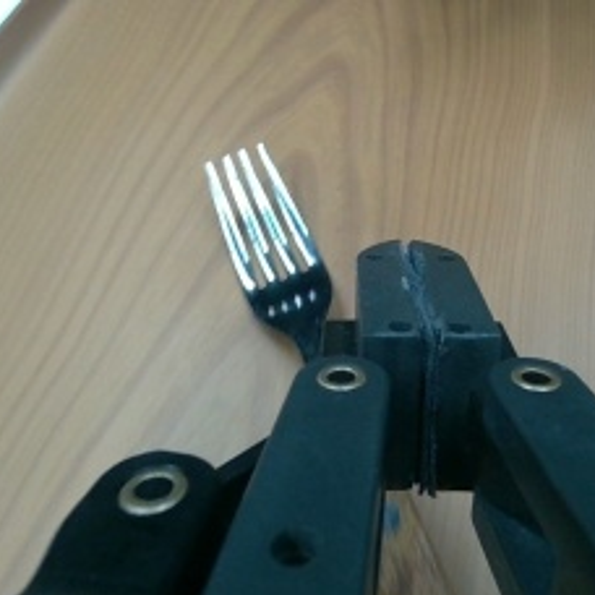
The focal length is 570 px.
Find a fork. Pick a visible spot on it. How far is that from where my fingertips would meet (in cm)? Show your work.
Where the fingertips would meet: at (418, 323), depth ≈ 11.2 cm
Fork: at (280, 272), depth ≈ 15.8 cm
Forward = object depth − fingertip depth = 15.8 − 11.2 = 4.6 cm
Right of the fingertips ≈ -3.4 cm
Down from the fingertips ≈ -1.3 cm
Total distance = √(forward² + right² + down²) = √(4.6² + (-3.4)² + (-1.3)²) = 5.9 cm
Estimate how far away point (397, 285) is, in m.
0.10
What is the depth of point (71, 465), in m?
0.14
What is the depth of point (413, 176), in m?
0.18
